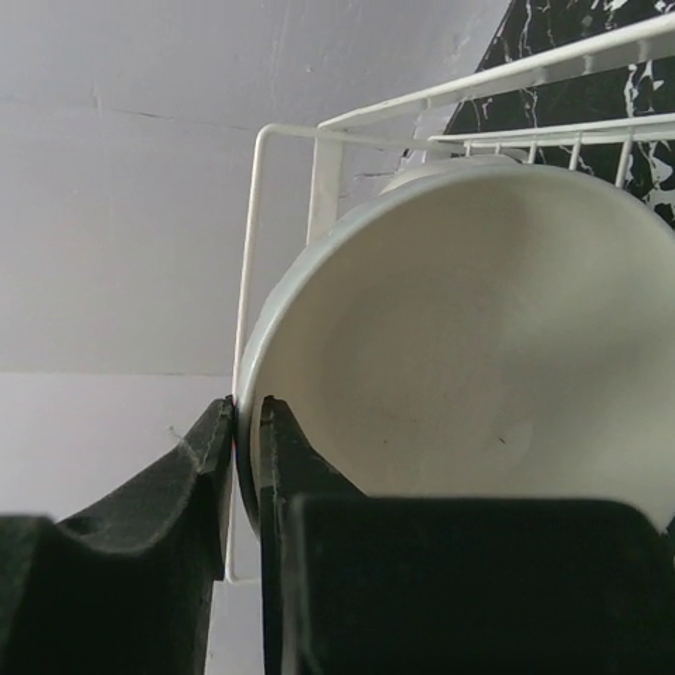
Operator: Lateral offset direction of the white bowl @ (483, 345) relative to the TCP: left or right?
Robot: The white bowl @ (483, 345)? right.
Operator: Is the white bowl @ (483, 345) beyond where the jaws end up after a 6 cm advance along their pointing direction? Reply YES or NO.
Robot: NO
